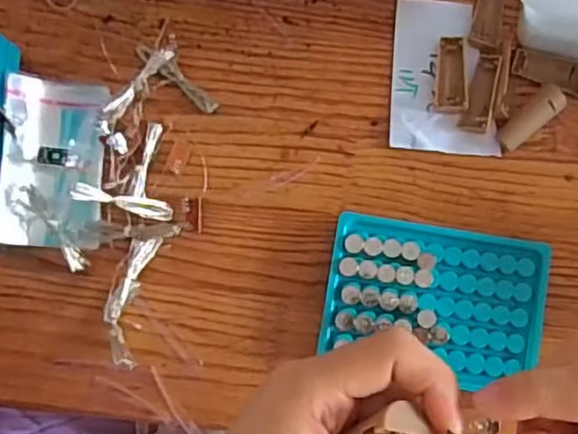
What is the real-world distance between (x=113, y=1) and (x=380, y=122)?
186 mm

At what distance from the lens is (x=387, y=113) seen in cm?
41.8

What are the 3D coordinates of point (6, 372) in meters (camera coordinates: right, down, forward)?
(-0.167, 0.095, 0.427)

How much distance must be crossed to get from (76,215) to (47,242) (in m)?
0.024

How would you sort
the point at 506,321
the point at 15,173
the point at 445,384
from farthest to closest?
1. the point at 15,173
2. the point at 506,321
3. the point at 445,384

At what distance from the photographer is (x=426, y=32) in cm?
41.8

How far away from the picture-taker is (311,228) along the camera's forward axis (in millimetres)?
415

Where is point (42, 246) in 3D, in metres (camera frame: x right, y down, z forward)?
(-0.143, 0.019, 0.421)

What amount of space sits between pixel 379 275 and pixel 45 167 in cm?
20.8

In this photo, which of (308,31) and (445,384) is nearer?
(445,384)

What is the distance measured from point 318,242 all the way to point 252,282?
0.048 m

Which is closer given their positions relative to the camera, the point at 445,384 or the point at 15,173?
the point at 445,384

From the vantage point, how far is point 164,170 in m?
0.425

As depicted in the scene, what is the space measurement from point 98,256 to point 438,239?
0.209 m

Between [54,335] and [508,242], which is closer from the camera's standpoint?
[508,242]

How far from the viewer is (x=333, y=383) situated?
0.202 m

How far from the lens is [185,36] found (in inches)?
17.32

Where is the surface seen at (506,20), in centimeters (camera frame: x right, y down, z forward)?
(14.2, -12.8, 41.2)

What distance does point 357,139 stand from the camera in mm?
419

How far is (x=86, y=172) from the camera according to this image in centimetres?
42.9

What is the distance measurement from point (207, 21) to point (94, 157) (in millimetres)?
111

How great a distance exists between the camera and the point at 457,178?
408 millimetres

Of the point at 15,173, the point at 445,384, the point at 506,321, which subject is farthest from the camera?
the point at 15,173
